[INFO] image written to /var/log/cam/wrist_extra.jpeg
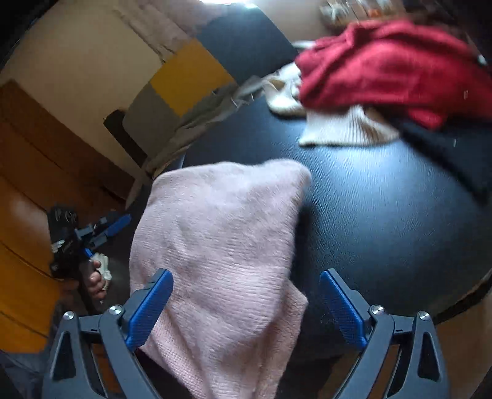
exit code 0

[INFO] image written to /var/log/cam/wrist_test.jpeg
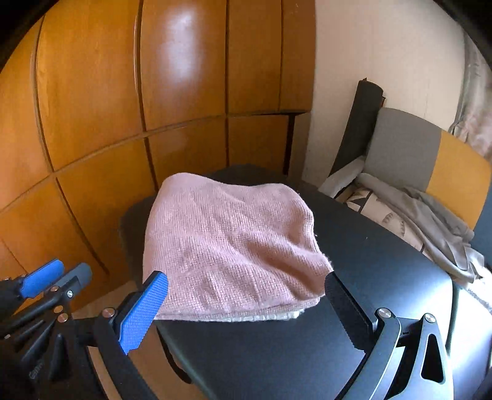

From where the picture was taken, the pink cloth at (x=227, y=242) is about 273 millimetres away.
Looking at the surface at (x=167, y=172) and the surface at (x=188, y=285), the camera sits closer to the surface at (x=188, y=285).
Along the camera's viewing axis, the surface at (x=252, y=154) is 1067 millimetres out.
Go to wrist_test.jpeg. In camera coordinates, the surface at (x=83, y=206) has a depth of 558 millimetres.
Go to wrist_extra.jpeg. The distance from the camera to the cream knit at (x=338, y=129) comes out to 206 millimetres.
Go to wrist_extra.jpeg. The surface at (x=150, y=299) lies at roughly 79 millimetres from the camera.
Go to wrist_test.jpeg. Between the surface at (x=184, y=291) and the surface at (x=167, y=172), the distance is 682 millimetres.
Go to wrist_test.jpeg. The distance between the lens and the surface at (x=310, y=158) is 1456 millimetres.
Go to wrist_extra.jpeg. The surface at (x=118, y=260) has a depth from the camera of 516 millimetres.
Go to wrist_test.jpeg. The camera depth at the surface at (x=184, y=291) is 219 millimetres.
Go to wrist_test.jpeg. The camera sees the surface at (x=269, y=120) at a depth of 1012 millimetres.
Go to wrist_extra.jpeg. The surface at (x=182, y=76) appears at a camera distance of 781 millimetres.
